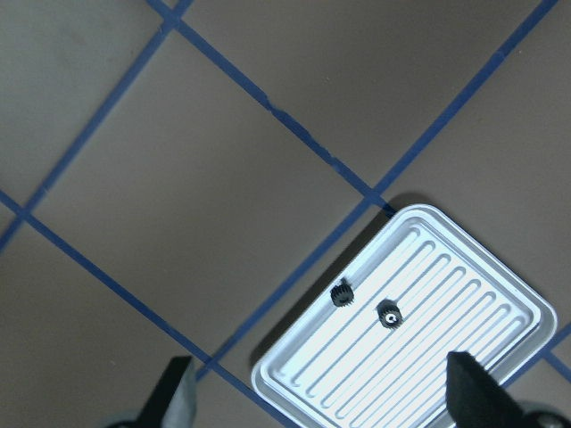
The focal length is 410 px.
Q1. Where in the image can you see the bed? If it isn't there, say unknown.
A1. unknown

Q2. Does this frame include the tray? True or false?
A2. True

